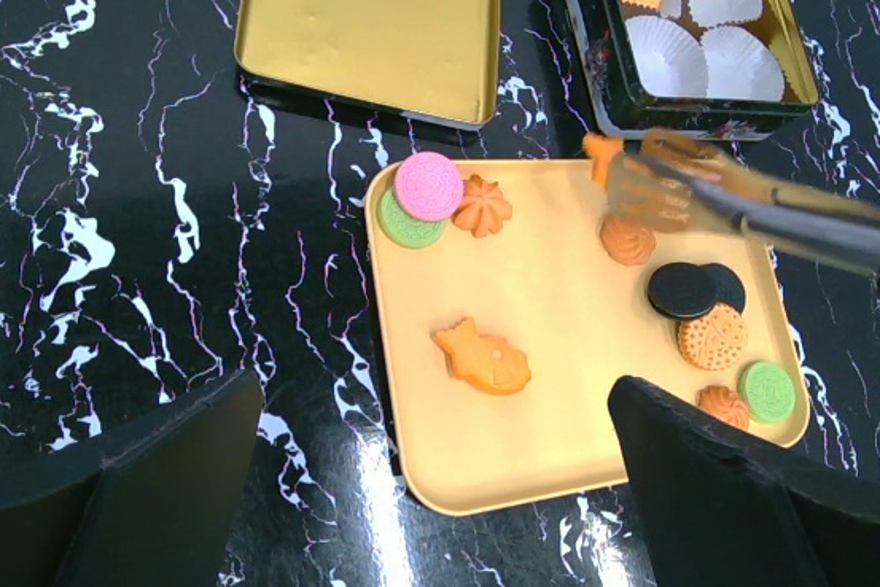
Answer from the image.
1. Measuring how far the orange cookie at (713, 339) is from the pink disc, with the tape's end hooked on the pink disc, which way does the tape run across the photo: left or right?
right
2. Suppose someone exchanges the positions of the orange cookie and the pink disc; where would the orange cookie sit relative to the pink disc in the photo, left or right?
left
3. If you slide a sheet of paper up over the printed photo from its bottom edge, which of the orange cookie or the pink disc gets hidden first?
the orange cookie
